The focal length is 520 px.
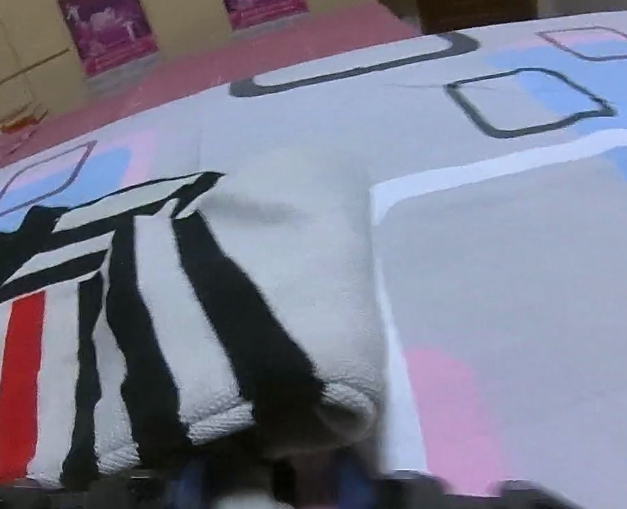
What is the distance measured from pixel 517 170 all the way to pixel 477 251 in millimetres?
79

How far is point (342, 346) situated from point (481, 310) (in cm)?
9.5

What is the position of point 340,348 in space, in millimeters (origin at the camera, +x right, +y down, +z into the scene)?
(6, 22, 121)

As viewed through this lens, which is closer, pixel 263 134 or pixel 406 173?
pixel 406 173

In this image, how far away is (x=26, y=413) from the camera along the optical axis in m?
0.175

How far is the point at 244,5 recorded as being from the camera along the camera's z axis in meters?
2.331

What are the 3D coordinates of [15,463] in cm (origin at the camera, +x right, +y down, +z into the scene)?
(-10.3, 7.0, 14.8)

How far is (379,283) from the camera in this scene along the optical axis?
224mm

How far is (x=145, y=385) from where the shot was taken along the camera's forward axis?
5.15 inches

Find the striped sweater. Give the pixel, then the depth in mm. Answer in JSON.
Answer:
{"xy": [160, 333], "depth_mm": 145}

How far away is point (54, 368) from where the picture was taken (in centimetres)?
19.3

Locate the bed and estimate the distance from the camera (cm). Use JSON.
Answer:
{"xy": [586, 277], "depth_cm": 19.6}

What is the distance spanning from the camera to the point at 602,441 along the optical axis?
0.137m

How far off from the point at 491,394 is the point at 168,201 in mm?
219

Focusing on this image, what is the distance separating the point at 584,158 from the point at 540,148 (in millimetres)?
29

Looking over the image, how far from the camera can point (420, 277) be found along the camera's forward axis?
0.719ft

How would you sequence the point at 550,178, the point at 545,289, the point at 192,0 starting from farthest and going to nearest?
the point at 192,0
the point at 550,178
the point at 545,289

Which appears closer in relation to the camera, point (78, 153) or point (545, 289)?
point (545, 289)

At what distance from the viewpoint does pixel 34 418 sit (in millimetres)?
169
